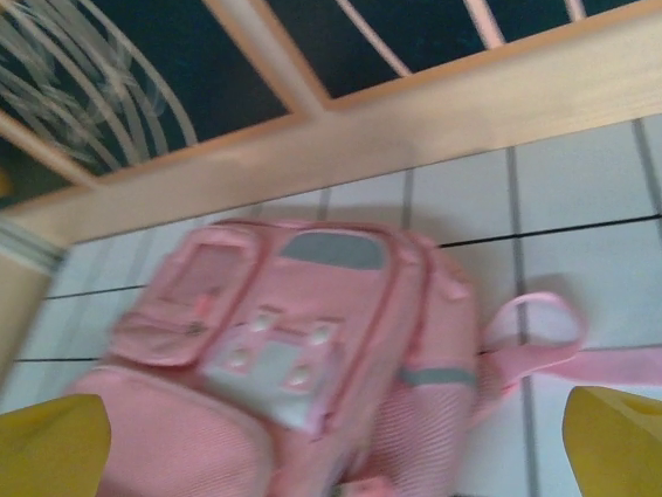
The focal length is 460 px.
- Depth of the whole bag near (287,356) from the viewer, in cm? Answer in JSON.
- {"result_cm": 34.5}
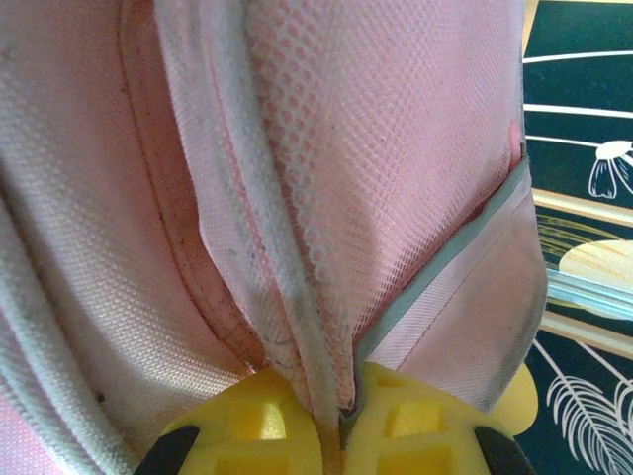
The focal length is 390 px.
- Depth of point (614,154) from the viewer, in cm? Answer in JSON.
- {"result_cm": 51.4}
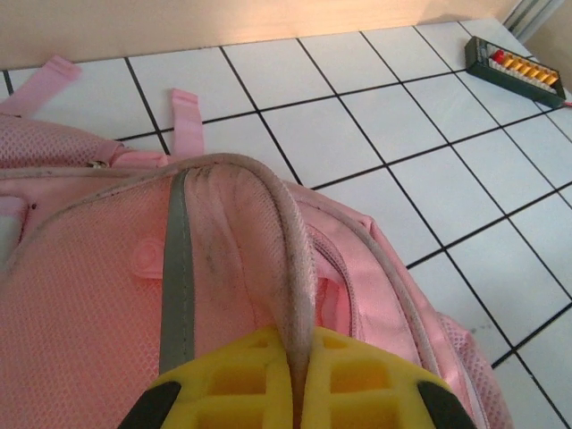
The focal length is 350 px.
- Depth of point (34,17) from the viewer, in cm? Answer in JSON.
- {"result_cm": 28.0}
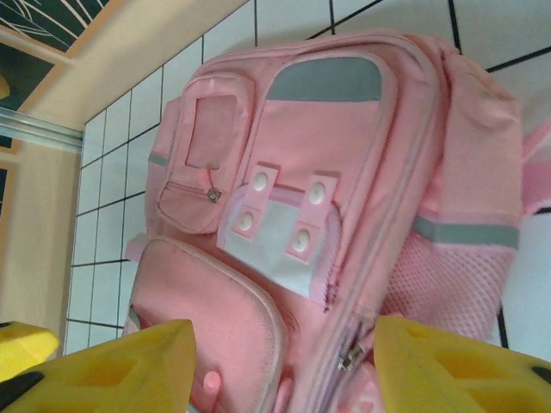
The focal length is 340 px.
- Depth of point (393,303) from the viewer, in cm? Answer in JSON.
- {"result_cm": 19.9}
